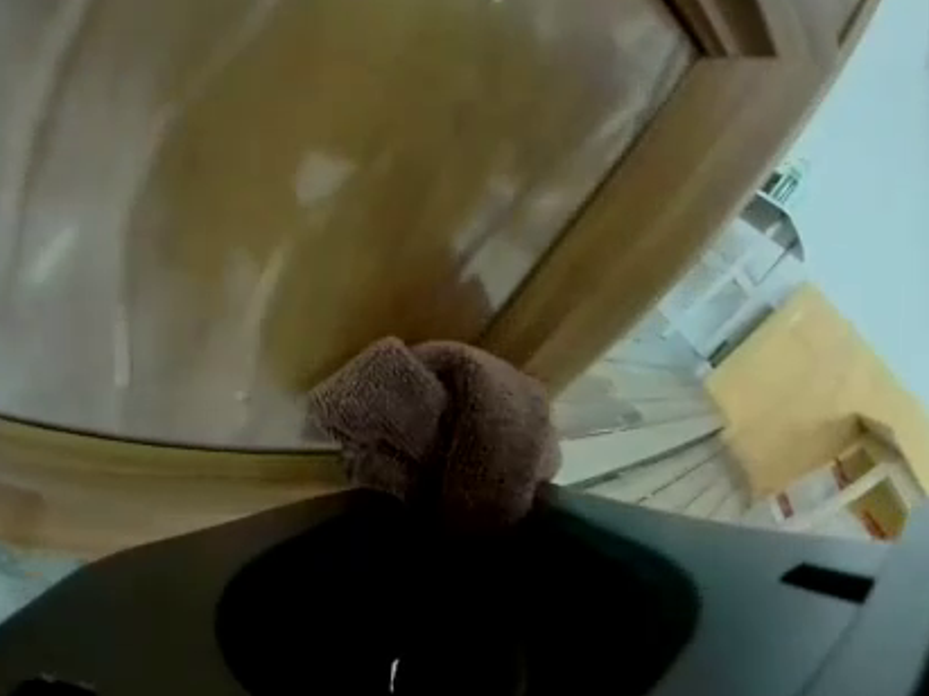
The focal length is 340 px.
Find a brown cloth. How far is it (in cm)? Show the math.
Position in the image: (448, 428)
Edges: (405, 497), (470, 348)
Size in the image = √((470 - 405)² + (497 - 348)²) = 163 px
Actual size ≈ 4.3 cm
Distance from the camera = focal length · actual size / size in the image = 340 · 4.3 / 163 = 9.0 cm
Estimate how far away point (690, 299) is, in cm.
162.4
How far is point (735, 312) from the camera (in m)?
1.521
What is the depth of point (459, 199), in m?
0.072
